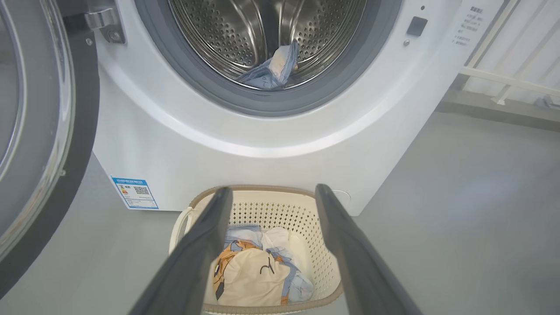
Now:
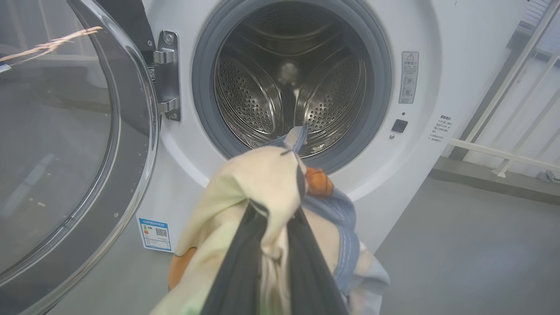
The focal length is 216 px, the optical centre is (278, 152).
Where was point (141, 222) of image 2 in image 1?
[115, 181]
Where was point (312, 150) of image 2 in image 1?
[303, 80]
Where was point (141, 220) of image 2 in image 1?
[114, 180]
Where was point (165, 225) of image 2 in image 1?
[144, 181]
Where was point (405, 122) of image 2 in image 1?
[424, 21]
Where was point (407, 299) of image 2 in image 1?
[410, 230]
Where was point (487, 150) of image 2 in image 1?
[489, 77]
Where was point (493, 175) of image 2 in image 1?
[493, 103]
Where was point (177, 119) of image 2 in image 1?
[121, 40]
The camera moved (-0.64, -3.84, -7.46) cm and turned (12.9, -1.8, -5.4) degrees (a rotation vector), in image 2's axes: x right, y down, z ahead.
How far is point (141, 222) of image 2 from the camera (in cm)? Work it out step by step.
In image 1: (115, 181)
Lens distortion: small
Corrected for the turn = (115, 181) rotated by (-12.9, 1.8, 5.4) degrees = (113, 215)
Disparity in x = 113 - 141 = -28 px
Pixels from centre = 113 - 278 = -165 px
Depth = (focal length × move right - pixels from centre × move ahead) / disparity = (216 × (-0.64) - (-165) × (-7.46)) / (-28) = (-138.24 - 1230.9) / (-28) = -1369.14 / (-28) = 48.9 cm
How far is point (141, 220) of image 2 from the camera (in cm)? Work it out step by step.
In image 1: (114, 180)
Lens distortion: small
Corrected for the turn = (114, 180) rotated by (-12.9, 1.8, 5.4) degrees = (113, 214)
Disparity in x = 113 - 141 = -28 px
Pixels from centre = 113 - 278 = -165 px
Depth = (focal length × move right - pixels from centre × move ahead) / disparity = (216 × (-0.64) - (-165) × (-7.46)) / (-28) = (-138.24 - 1230.9) / (-28) = -1369.14 / (-28) = 48.9 cm
